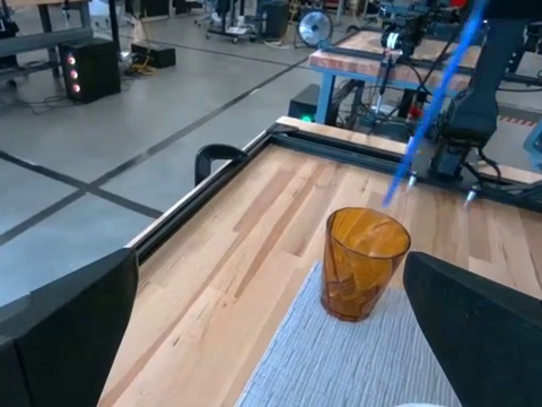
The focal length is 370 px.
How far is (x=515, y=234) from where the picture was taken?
648 mm

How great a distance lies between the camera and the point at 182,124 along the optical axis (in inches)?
124.20

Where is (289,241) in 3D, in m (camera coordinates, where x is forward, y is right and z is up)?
(0.573, 0.028, -0.059)

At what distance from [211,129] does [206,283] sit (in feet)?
9.089

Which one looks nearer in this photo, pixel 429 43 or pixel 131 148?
pixel 429 43

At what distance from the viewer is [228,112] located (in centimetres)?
348.0

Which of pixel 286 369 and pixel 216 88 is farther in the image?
pixel 216 88

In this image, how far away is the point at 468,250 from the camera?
598mm

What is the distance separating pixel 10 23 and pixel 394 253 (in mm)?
3785

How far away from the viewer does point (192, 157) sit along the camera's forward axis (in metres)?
2.677

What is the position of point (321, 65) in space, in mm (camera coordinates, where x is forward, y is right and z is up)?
(1817, 243, 679)

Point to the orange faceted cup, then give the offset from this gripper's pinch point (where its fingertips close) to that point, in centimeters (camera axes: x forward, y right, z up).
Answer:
(363,262), offset (27.6, 9.2, -4.1)

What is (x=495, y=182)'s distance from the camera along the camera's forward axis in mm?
767

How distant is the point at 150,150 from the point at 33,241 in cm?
114.3

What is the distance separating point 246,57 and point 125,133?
2960 millimetres

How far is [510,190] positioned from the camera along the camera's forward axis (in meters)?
0.732

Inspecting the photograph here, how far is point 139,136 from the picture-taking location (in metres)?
2.886

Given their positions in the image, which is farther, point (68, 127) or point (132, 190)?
point (68, 127)
